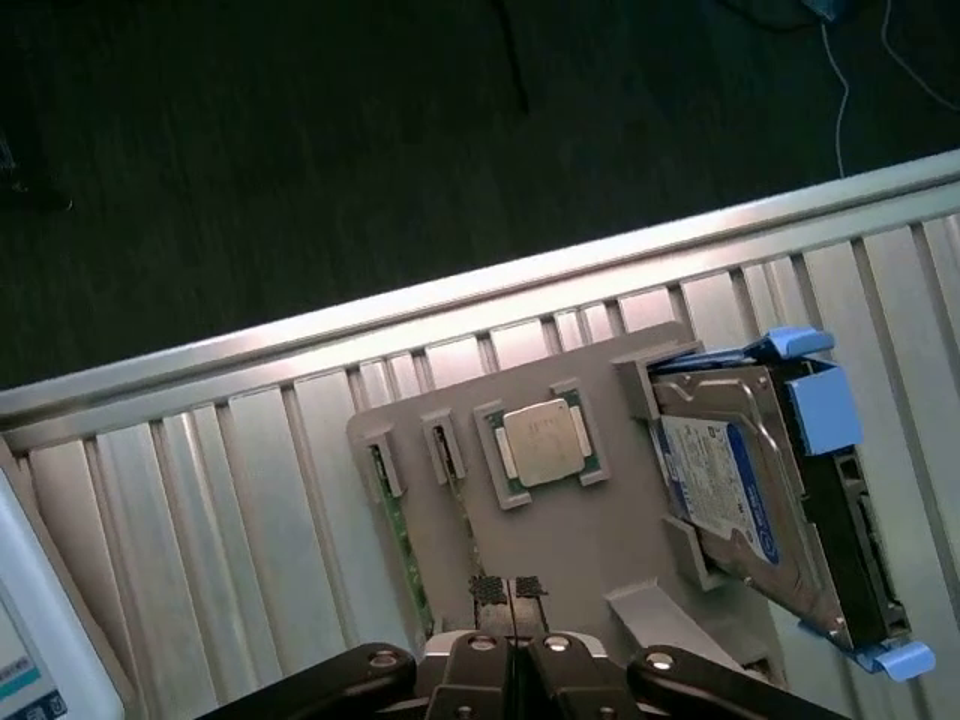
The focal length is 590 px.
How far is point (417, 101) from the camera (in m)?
1.23
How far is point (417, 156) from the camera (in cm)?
122.4
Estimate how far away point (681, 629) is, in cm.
27.5
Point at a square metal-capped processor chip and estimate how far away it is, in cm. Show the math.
Pixel: (542, 431)
Opposite edges: (533, 406), (554, 479)
Size in the image = √((554 - 533)² + (479 - 406)²) = 76 px
Real size ≈ 4.2 cm
Distance from the camera = focal length · real size / size in the image = 590 · 4.2 / 76 = 32.6 cm
